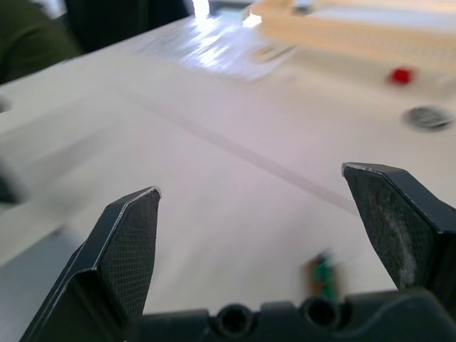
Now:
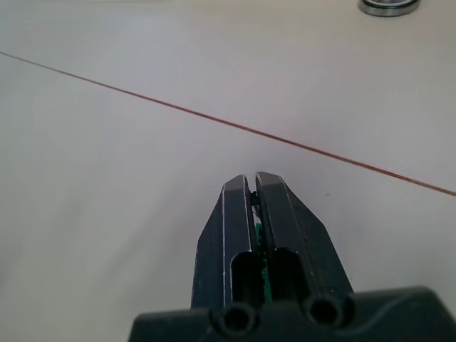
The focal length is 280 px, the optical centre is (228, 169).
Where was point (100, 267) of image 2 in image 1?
[223, 271]
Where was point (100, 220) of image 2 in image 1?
[221, 244]
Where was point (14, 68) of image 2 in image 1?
[149, 127]
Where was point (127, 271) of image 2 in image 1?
[240, 277]
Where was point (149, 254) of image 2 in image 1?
[253, 269]
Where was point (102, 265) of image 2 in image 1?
[225, 270]
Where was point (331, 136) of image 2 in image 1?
hidden
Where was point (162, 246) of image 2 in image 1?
[260, 266]
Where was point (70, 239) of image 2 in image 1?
[203, 252]
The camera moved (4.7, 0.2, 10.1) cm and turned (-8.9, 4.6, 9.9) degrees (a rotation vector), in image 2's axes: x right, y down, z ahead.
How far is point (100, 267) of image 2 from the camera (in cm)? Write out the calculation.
Same point in image 1: (223, 271)
Lens distortion: small
Corrected for the turn = (223, 271) rotated by (8.9, -4.6, -9.9) degrees = (214, 226)
Disparity in x = 214 − 100 = 114 px
Pixels from centre = 214 − 228 = -14 px
Depth = (focal length × move right − pixels from centre × move ahead) ÷ disparity = (280 × 4.7 − (-14) × 10.1) ÷ 114 = (1316 − (-141.4)) ÷ 114 = 1457.4 ÷ 114 = 12.8 cm
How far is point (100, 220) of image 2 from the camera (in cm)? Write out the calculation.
Same point in image 1: (221, 244)
Lens distortion: small
Corrected for the turn = (221, 244) rotated by (8.9, -4.6, -9.9) degrees = (208, 201)
Disparity in x = 208 − 100 = 108 px
Pixels from centre = 208 − 228 = -20 px
Depth = (focal length × move right − pixels from centre × move ahead) ÷ disparity = (280 × 4.7 − (-20) × 10.1) ÷ 108 = (1316 − (-202)) ÷ 108 = 1518 ÷ 108 = 14.1 cm
